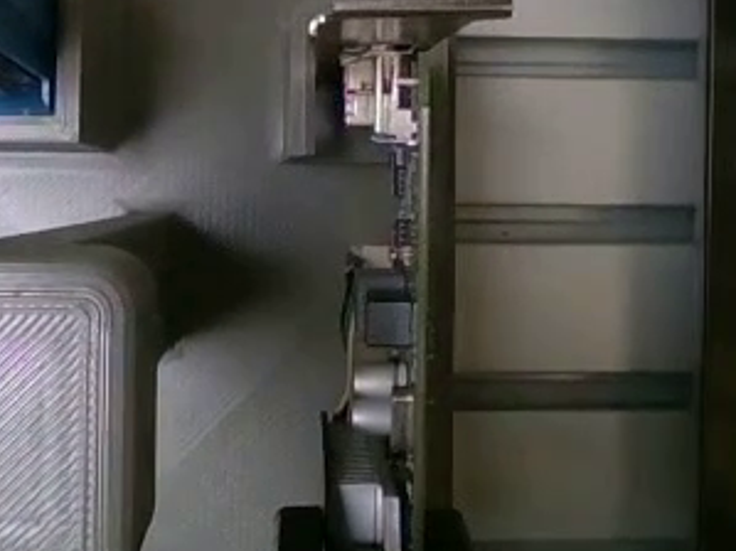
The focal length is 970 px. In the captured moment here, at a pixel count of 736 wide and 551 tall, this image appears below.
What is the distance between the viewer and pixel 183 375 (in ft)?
0.725

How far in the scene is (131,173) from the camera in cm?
21.7

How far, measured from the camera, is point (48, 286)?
0.262 ft

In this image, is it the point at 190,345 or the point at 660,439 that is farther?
the point at 660,439

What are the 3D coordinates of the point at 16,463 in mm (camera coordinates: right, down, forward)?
(-29, 15, 80)

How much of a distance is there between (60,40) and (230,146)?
54mm

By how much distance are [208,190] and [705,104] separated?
0.113m

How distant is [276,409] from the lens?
0.736 ft

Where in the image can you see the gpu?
[409, 301]

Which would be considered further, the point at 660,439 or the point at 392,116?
the point at 660,439

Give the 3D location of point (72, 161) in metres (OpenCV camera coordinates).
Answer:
(-0.067, -0.026, 0.215)

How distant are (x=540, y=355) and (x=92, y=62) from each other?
4.89 inches

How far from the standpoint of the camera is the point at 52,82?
17.8cm

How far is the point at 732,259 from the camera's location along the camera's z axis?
0.724 feet

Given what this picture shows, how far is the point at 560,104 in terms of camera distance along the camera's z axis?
0.764 ft

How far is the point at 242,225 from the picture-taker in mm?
220

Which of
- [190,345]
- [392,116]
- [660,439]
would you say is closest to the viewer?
[392,116]

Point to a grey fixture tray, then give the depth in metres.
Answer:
(230,279), 0.221 metres

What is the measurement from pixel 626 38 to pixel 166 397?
0.138 meters
